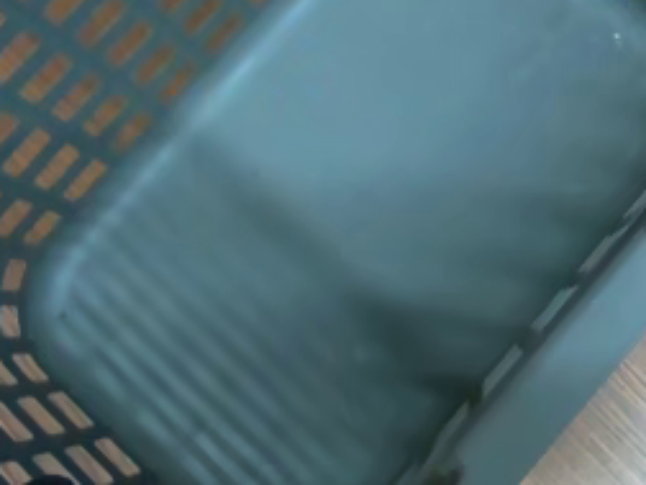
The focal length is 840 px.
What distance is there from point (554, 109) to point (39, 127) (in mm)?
263

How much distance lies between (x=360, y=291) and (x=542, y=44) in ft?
0.57

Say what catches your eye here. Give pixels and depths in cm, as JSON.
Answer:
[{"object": "grey basket", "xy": [349, 206], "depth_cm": 47.4}]

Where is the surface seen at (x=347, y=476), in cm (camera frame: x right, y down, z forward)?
(1.5, 12.4, 45.3)

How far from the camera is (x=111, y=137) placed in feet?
1.58

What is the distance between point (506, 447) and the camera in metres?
0.19

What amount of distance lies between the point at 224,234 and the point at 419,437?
157 millimetres

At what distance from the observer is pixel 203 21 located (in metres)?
0.46

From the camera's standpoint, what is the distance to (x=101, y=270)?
1.660ft

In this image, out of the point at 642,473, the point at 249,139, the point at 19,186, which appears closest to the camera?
the point at 642,473

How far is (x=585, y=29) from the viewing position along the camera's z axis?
0.45 metres

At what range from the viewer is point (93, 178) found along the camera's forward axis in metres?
0.49

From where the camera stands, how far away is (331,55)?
48.8 cm

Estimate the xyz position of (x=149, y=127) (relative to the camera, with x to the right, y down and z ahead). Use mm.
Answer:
(-92, -64, 495)

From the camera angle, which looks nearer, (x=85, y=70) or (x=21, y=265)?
(x=85, y=70)

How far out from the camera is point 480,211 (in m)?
0.46

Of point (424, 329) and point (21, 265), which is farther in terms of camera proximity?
point (21, 265)

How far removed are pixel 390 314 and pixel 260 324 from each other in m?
0.07
